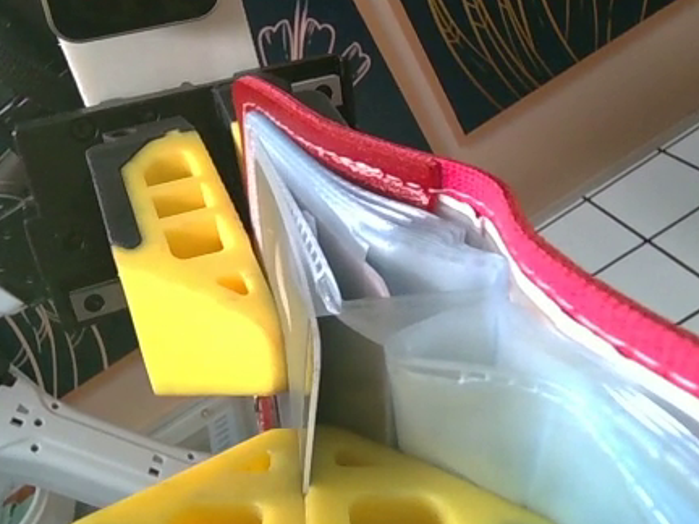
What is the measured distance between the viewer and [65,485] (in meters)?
0.444

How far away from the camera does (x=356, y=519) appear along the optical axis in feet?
0.234

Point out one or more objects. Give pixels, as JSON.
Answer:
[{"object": "clear pockets", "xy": [531, 351]}, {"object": "thin credit card", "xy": [314, 369]}]

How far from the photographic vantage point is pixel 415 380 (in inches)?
2.95

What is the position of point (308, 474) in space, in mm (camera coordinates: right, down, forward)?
(-5, 25, 75)

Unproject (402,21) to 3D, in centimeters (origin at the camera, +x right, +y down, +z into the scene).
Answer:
(5.6, -25.6, 67.7)

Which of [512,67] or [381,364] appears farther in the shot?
[512,67]

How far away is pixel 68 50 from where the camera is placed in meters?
0.156

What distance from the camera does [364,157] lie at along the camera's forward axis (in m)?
0.084

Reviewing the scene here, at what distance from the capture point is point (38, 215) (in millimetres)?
160

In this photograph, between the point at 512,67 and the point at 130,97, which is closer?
the point at 130,97

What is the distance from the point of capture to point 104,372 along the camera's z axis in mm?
784

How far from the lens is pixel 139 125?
0.522 feet

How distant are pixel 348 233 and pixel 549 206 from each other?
74.3 centimetres

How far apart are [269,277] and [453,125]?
67.8cm

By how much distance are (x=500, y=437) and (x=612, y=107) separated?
0.827 metres

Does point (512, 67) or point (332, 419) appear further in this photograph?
point (512, 67)

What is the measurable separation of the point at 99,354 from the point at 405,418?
2.513ft
